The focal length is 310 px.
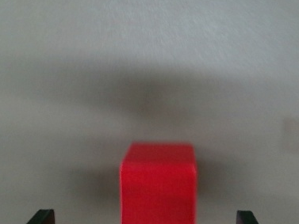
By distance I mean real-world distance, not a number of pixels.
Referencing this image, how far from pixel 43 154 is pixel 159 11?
0.471ft

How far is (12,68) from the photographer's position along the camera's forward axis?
0.238 m

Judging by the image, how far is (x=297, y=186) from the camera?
24.0 centimetres

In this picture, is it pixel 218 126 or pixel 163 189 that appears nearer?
pixel 163 189

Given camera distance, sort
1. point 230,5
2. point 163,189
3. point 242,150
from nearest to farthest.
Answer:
point 163,189 < point 230,5 < point 242,150

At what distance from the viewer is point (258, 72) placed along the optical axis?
0.740ft

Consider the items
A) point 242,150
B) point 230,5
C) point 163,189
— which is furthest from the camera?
point 242,150

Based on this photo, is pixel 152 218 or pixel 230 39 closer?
pixel 152 218

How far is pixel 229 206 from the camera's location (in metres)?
0.247

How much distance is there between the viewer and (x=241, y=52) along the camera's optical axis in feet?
0.733

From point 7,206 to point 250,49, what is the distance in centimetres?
23.1

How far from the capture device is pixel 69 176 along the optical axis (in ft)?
0.825

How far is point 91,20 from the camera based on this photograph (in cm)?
22.7

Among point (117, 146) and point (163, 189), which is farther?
point (117, 146)

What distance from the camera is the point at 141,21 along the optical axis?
224 millimetres

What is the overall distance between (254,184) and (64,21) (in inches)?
7.59

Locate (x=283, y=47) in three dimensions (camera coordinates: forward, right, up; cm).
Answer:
(22.1, 9.9, 4.8)

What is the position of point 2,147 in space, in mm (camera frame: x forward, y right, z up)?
(251, -117, -28)

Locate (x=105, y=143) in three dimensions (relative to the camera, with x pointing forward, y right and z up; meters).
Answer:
(0.244, -0.034, -0.025)

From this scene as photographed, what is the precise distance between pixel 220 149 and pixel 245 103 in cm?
4.1

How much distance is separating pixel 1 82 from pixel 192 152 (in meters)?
0.155

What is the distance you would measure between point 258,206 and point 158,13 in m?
0.171

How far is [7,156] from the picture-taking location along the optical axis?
0.826 feet
